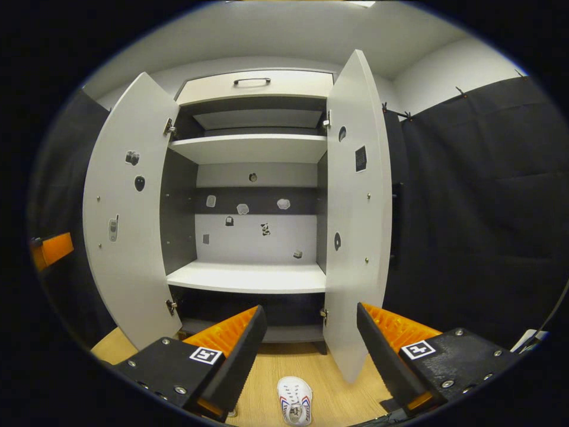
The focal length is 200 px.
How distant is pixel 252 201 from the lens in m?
0.68

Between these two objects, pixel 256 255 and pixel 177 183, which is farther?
pixel 256 255

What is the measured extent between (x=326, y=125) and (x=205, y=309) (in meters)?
0.79

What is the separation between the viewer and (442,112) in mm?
613

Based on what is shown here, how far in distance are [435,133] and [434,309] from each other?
107.5 centimetres

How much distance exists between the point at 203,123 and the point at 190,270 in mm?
591

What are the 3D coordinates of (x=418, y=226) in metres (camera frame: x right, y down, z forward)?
(0.680, 0.071, 0.787)

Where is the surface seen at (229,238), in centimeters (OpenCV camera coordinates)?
(-20.5, 10.1, 67.2)

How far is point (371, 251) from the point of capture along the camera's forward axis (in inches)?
9.51

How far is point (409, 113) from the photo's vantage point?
2.633 feet

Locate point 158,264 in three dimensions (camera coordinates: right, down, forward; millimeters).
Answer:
(-346, 149, 412)

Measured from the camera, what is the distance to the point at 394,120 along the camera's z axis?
0.78 m

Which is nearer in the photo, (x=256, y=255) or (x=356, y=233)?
(x=356, y=233)

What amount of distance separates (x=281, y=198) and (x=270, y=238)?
0.17 m

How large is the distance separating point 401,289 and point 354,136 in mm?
887

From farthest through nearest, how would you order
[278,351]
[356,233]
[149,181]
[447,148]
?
[447,148], [278,351], [149,181], [356,233]

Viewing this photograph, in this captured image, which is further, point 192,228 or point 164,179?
point 192,228

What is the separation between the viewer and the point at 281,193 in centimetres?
69.1

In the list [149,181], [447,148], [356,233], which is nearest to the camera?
[356,233]

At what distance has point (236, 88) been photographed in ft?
1.45

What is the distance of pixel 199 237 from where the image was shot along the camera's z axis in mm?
663

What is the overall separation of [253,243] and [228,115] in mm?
535

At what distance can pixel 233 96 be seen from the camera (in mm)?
443
